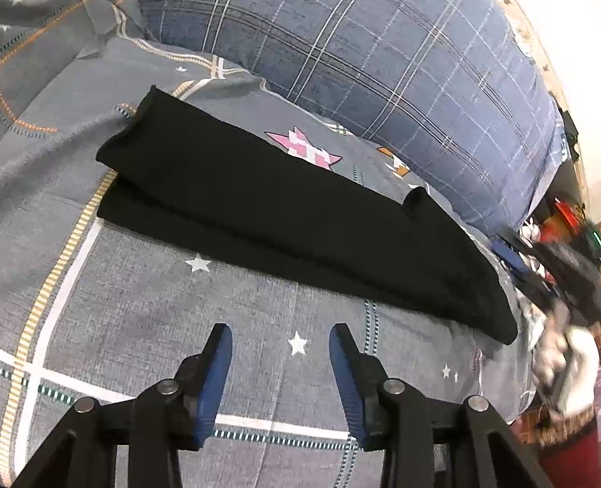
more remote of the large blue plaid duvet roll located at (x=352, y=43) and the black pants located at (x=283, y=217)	large blue plaid duvet roll
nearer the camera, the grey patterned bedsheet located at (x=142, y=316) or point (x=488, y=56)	grey patterned bedsheet located at (x=142, y=316)
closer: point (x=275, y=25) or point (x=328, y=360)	point (x=328, y=360)
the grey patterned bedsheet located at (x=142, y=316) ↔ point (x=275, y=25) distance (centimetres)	40
